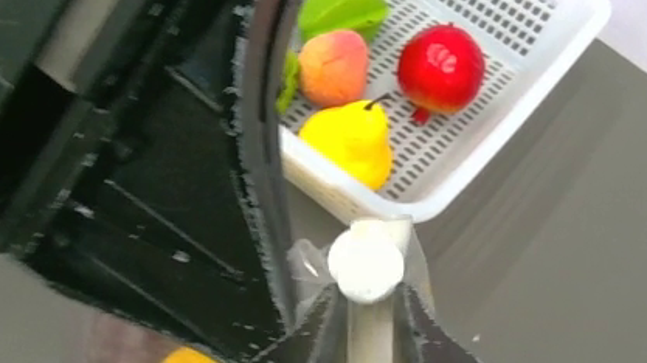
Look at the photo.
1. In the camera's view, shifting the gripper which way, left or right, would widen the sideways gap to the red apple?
Left.
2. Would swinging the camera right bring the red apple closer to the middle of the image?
Yes.
